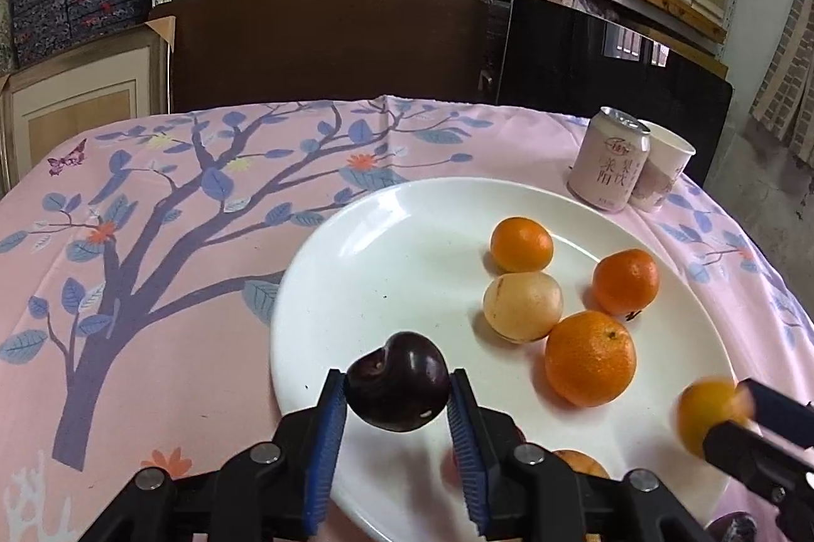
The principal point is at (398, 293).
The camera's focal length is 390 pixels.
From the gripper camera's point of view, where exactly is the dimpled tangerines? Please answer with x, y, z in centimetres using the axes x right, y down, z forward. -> (8.6, 3.5, 15.2)
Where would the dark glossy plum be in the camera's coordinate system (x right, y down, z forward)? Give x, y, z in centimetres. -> (0.1, 2.9, 10.6)
